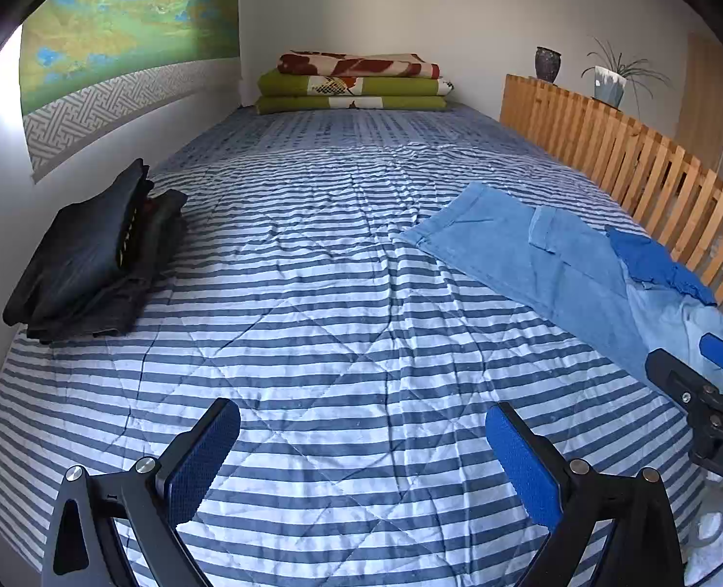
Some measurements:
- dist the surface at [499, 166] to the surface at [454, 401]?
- 0.612 metres or so.
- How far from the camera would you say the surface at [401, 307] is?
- 0.301 metres.
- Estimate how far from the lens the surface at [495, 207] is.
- I'd estimate 0.433 metres.
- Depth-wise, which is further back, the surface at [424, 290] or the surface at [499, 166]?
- The surface at [499, 166] sits farther back.
